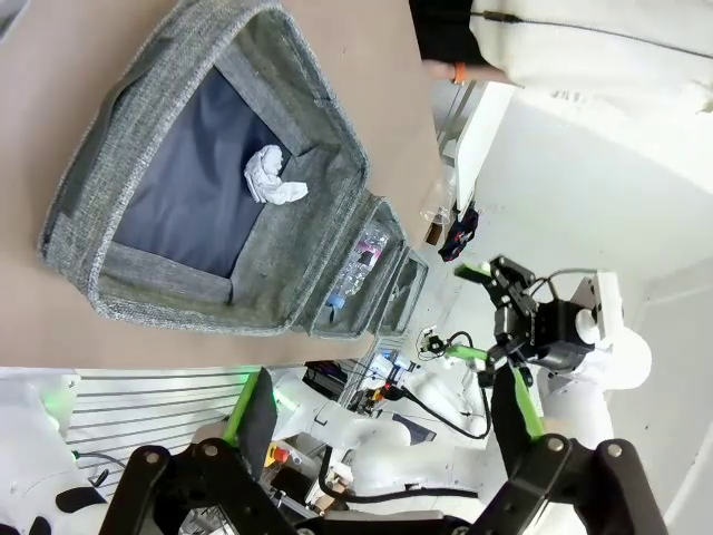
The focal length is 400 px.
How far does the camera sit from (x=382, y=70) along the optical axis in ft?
1.821

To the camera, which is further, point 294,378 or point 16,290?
point 294,378

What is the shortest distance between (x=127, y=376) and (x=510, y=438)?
59.8 cm

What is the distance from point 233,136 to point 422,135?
580 millimetres

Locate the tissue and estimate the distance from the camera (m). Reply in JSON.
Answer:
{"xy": [270, 177], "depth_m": 0.409}

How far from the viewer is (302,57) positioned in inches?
10.44

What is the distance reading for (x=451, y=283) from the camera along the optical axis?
12.621 feet

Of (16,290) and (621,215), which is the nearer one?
(16,290)

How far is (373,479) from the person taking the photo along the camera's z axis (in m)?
0.913

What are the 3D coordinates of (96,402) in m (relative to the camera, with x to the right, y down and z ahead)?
(-0.394, 0.192, 0.490)

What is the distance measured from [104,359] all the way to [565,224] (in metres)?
3.733

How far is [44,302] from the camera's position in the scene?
235 mm

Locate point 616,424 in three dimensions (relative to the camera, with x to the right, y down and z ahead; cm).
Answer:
(214.8, 126.1, 275.4)

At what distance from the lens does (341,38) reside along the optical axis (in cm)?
43.2

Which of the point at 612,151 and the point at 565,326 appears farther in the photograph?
the point at 612,151

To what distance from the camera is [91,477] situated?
0.504m

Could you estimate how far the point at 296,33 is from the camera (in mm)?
234

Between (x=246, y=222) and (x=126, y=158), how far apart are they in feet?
0.777
